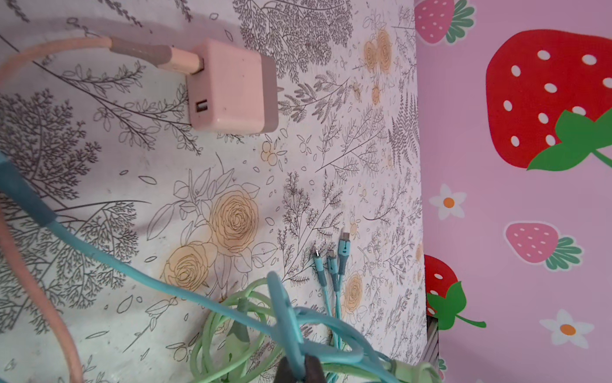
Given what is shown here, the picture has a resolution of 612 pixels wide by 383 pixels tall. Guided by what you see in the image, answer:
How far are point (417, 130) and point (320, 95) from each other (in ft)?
0.834

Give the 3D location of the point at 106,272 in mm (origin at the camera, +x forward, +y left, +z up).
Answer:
(127, 88, -34)

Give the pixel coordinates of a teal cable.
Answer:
(286,318)

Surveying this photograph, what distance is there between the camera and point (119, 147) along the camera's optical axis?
13.0 centimetres

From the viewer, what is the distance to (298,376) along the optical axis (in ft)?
0.258

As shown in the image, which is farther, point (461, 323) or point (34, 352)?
point (461, 323)

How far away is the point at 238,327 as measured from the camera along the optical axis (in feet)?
0.603

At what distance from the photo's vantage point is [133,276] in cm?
13.0

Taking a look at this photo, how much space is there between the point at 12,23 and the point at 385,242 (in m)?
0.358

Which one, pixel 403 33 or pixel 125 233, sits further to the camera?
pixel 403 33

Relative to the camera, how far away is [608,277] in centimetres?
40.6

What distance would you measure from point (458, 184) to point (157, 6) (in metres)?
0.485

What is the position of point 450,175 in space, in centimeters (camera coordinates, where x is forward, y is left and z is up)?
(49.7, -24.3, 2.3)

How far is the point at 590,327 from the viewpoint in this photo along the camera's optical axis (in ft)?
1.416

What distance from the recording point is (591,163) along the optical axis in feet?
1.277

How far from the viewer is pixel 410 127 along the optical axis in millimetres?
428

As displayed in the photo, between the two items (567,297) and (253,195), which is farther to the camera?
(567,297)

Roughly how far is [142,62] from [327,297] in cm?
21.7
